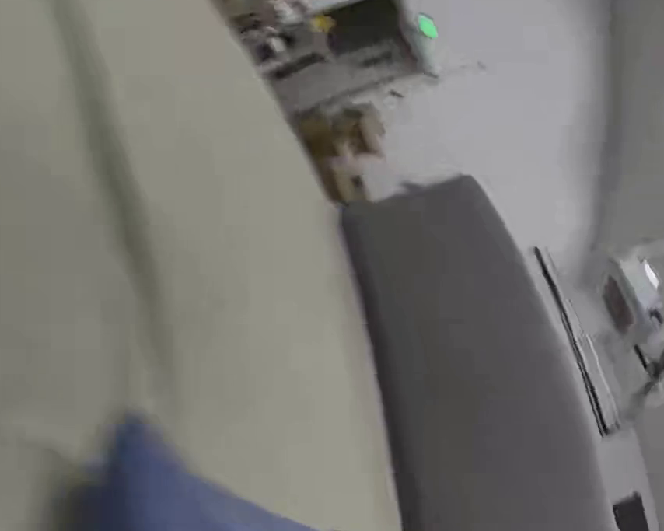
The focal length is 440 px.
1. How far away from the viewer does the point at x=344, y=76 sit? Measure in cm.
About 673.2 cm.
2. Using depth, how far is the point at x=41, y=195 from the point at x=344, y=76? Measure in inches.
It's about 283.1 in.
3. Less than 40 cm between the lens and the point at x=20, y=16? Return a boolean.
true
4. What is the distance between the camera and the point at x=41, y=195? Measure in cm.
18.5 cm from the camera.
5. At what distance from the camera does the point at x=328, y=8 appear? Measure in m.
It's 5.511 m away.
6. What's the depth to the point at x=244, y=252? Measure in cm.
45.5 cm from the camera.
